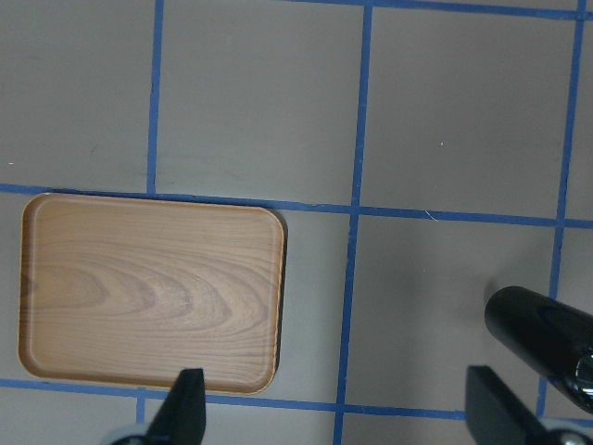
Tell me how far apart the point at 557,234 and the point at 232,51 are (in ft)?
1.444

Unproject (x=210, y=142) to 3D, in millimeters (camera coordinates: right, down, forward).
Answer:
(-104, -97, 508)

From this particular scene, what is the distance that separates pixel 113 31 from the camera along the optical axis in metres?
0.502

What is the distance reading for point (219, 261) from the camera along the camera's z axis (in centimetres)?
51.4

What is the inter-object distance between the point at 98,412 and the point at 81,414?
0.022 m

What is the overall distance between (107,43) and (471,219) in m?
0.476

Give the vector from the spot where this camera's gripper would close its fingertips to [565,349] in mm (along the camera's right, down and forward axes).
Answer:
(203, 44, 186)

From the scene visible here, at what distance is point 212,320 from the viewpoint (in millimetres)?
518

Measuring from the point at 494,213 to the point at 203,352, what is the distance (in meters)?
0.386

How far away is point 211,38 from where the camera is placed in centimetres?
50.1

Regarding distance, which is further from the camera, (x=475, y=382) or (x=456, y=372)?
(x=456, y=372)

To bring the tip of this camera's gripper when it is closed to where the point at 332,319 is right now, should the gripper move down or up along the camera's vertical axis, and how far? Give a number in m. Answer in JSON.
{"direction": "down", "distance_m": 0.057}

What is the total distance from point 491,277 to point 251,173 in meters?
0.312

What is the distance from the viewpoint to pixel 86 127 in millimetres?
509

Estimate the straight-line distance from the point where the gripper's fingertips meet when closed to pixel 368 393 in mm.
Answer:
398

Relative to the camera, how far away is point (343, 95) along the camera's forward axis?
50.3 cm

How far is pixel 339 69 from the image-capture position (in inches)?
19.75

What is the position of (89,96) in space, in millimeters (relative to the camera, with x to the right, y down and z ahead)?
(-247, -150, 507)

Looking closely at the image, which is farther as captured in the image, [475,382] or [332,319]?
[332,319]

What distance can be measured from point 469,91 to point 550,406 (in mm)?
393

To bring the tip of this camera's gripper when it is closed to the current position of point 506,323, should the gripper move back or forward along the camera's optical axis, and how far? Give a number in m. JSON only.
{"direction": "forward", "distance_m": 0.267}

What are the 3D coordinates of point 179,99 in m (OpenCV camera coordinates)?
(-0.141, -0.146, 0.506)

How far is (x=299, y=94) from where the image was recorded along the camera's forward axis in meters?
0.504

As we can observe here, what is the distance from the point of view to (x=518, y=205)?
508 mm
